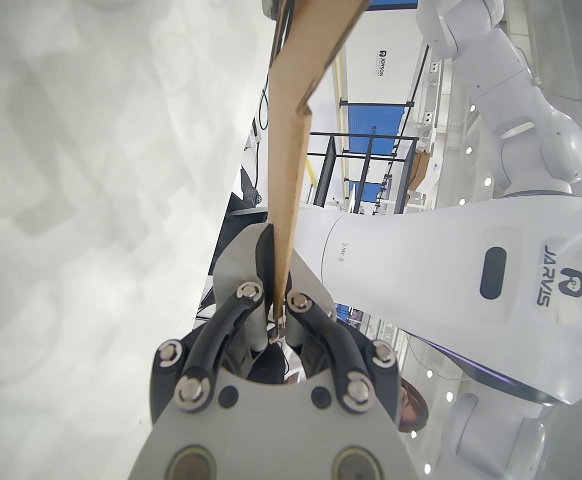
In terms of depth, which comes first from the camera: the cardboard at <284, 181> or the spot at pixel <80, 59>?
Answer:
the cardboard at <284, 181>
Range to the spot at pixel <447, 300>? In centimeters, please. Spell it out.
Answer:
thirty centimetres
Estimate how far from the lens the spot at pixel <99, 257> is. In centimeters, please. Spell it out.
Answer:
nineteen centimetres
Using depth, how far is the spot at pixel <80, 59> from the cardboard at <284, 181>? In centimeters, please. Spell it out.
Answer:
twenty centimetres
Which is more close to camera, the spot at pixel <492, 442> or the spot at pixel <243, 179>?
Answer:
the spot at pixel <492, 442>
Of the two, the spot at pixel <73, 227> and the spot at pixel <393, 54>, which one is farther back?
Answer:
the spot at pixel <393, 54>
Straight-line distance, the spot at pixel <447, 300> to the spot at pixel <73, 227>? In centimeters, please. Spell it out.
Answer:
forty-four centimetres
